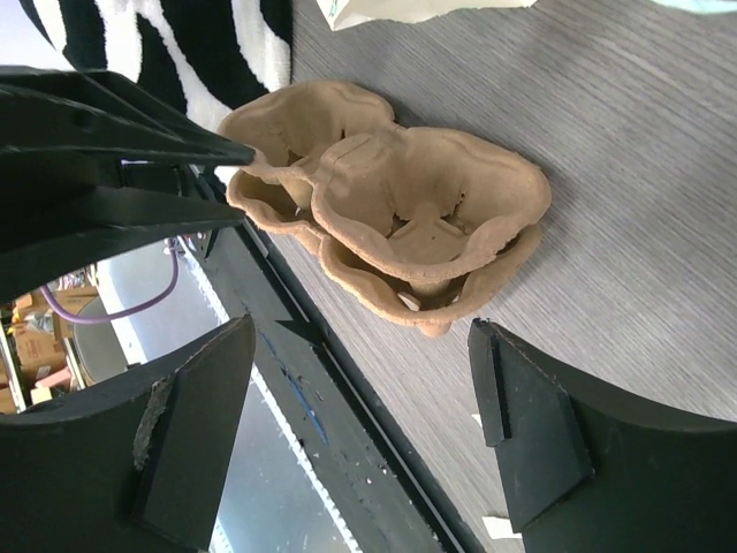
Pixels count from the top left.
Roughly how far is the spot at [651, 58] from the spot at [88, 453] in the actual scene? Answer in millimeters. 239 millimeters
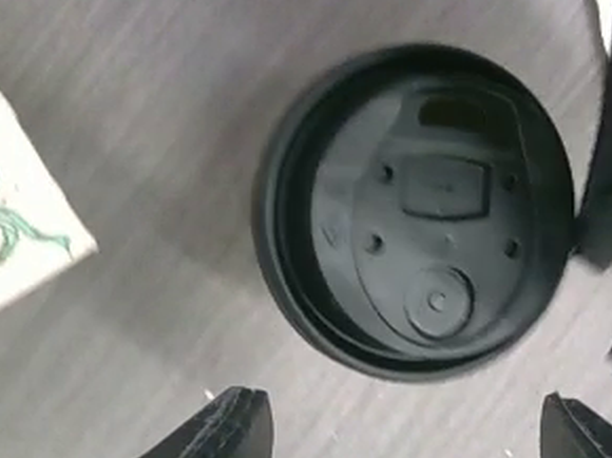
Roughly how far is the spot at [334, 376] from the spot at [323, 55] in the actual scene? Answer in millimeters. 116 millimeters
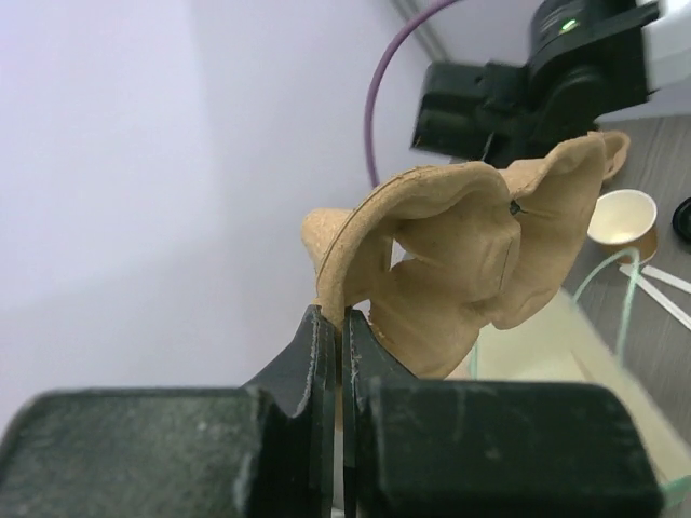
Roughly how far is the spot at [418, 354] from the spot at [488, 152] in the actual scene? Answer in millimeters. 216 millimeters
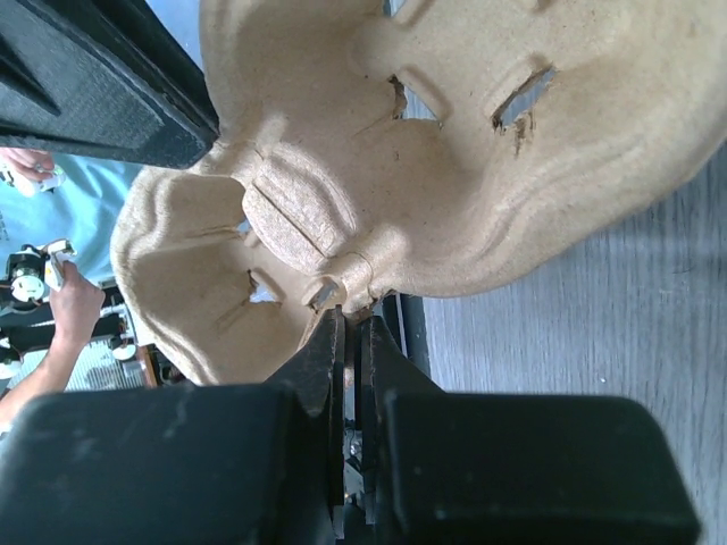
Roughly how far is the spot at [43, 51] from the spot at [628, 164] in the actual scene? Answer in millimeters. 125 millimeters
